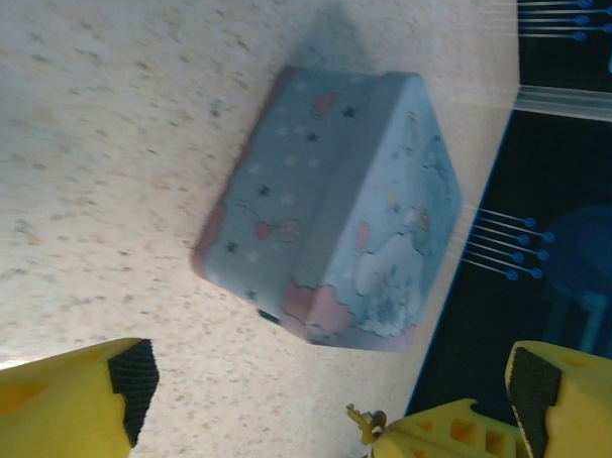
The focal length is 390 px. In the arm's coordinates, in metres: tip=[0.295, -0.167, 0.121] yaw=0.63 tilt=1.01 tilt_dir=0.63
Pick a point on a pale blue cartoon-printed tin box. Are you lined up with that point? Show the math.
Pale blue cartoon-printed tin box: at (333, 196)
Going straight down, the gripper lands at: (82, 236)
Error right in the picture: about 0.073 m
Error up in the picture: about 0.004 m
Picture right, in the arm's axes = (cos(yaw), sin(yaw)) = (cos(0.63), sin(0.63)) = (0.808, 0.589)
Picture up, in the arm's axes = (-sin(yaw), cos(yaw)) = (-0.589, 0.808)
Move = error right * picture right + error up * picture up = 0.073 * (0.808, 0.589) + 0.004 * (-0.589, 0.808) = (0.057, 0.046) m
Goal = tip + move = (0.295, -0.167) + (0.057, 0.046) = (0.352, -0.121) m
Length of the move = sqrt(0.057^2 + 0.046^2) = 0.073 m
Lined up (within 0.02 m)? 0.073 >= 0.02, so no
